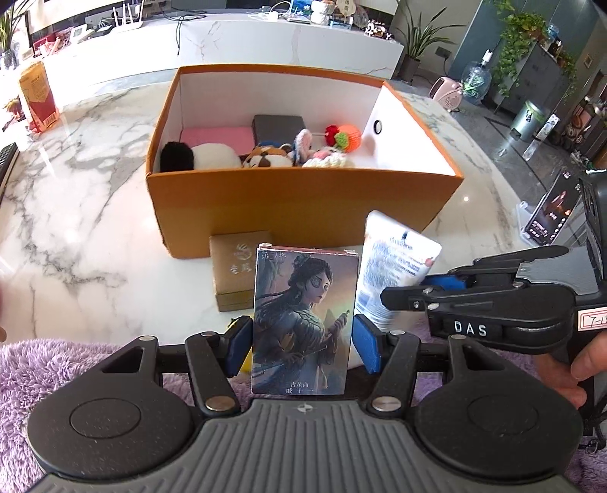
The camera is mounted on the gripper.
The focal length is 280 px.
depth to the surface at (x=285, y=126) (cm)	37
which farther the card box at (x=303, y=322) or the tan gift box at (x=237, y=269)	tan gift box
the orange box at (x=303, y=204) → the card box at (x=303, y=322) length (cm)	12
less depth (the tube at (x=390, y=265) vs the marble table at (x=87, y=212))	tube
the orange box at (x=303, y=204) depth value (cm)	24
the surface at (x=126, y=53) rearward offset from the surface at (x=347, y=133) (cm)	69
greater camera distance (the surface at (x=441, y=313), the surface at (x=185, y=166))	surface at (x=185, y=166)
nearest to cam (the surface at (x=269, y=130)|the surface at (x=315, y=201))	surface at (x=315, y=201)
